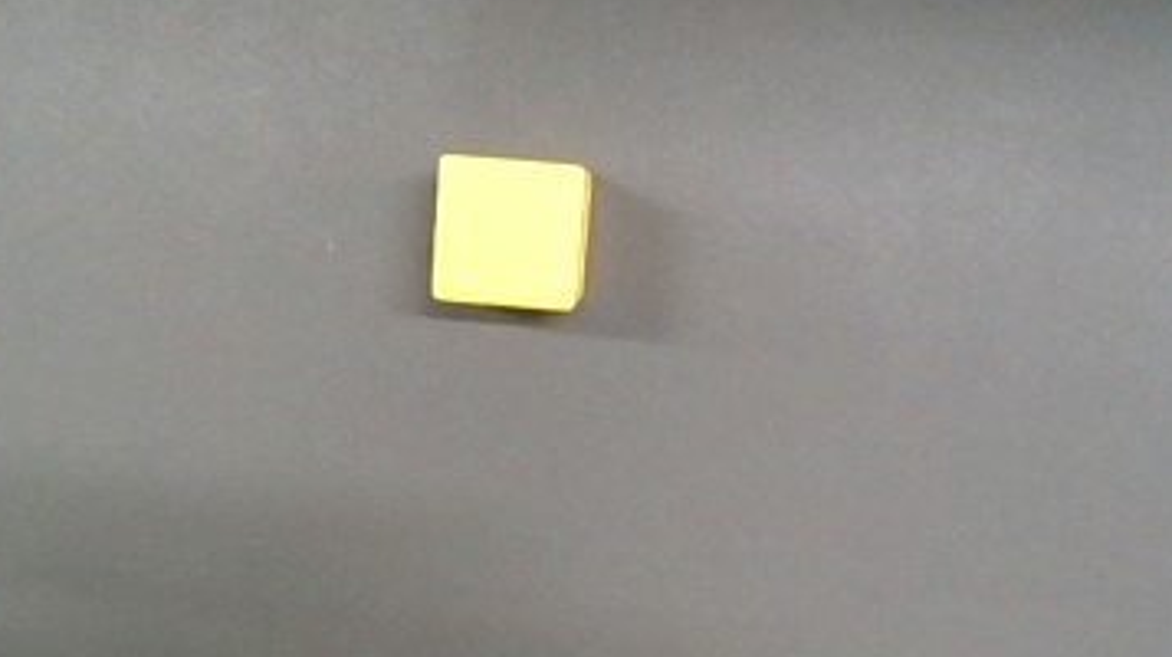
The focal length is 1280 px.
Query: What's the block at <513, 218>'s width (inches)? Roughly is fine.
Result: 2 in
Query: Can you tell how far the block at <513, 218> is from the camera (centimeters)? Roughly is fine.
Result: 44 cm
